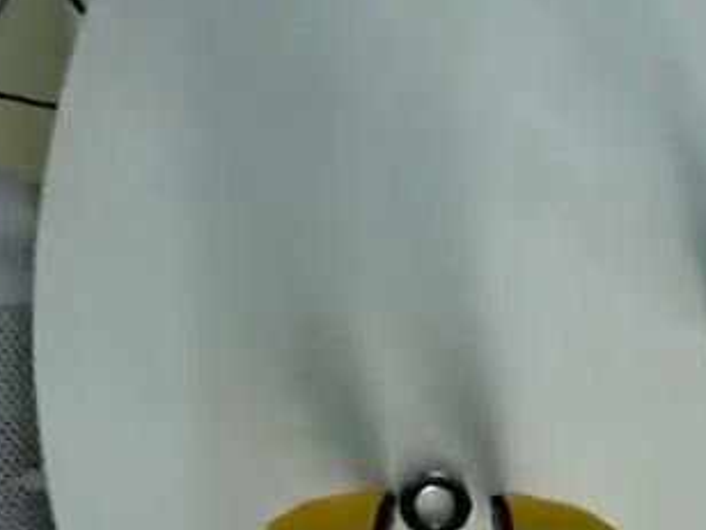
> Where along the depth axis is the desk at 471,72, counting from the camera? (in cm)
16.1 centimetres.
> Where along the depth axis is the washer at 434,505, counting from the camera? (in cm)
12.0 centimetres.
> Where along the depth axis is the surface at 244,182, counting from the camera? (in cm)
16.0 centimetres.
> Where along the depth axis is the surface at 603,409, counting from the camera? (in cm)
12.1 centimetres.
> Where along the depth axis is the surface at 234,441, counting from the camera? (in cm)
13.4 centimetres.
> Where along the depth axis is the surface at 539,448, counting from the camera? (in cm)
12.1 centimetres.
